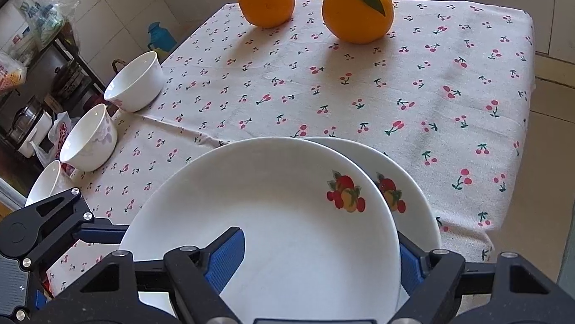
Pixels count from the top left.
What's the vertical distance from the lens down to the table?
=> It's 200 millimeters up.
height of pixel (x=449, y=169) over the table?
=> Its height is 0 millimeters.
